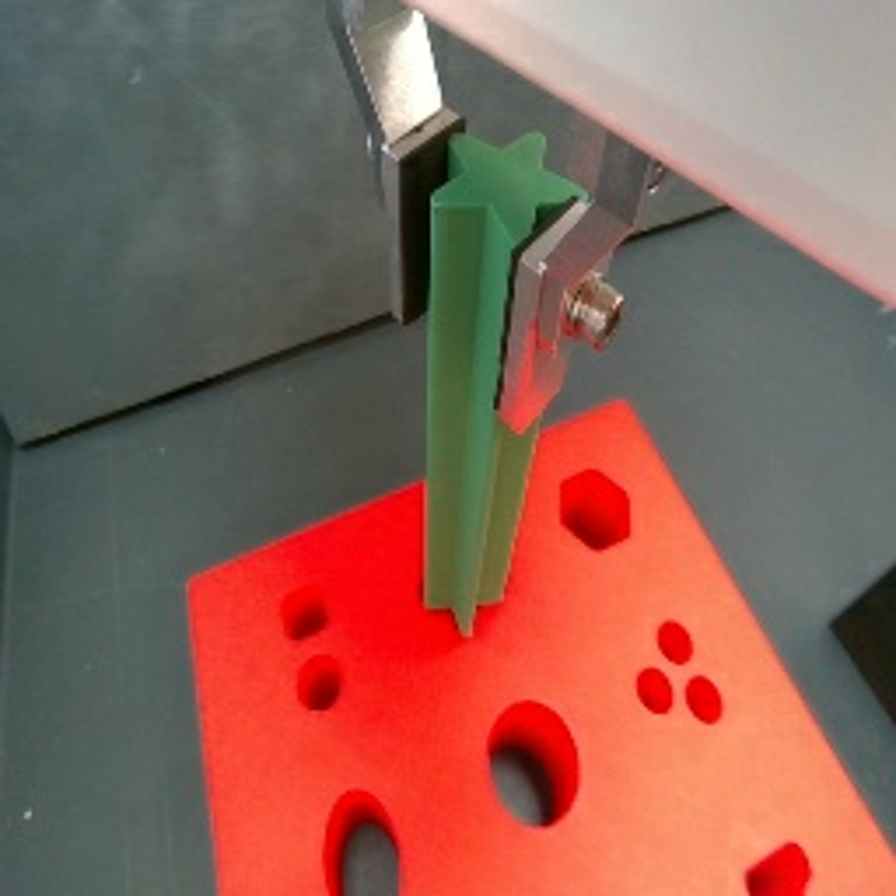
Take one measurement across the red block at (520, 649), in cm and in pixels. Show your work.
Real span ≈ 24.5 cm
Endpoints: (194, 649), (771, 649)
Apparent span = 771 − 194 = 577 px
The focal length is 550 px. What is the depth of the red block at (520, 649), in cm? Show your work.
Depth = focal length × real span / apparent span = 550 × 24.5 / 577 = 23.4 cm
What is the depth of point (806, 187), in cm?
6.2
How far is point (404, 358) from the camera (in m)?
0.373
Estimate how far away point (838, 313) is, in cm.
40.6
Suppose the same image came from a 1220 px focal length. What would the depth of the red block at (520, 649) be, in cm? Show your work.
Depth = focal length × real span / apparent span = 1220 × 24.5 / 577 = 51.8 cm
